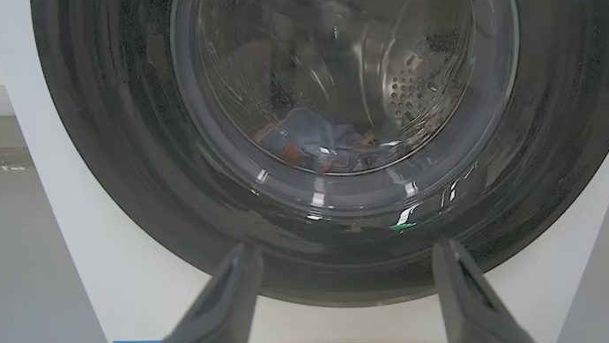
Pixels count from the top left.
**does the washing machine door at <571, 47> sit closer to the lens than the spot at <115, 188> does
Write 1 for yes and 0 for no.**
1

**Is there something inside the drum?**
Yes, there are some bluish and orange items at the bottom of the drum.

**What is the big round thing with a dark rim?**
It is the door of a front-loading washing machine.

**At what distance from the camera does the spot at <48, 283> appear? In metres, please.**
0.816 m

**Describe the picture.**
A close view of a white front-loading washing machine with a dark round door, some items visible inside the drum, and two blurry gripper fingers at the bottom.

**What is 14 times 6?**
14 times 6 is 84.

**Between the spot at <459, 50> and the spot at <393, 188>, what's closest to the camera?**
the spot at <459, 50>

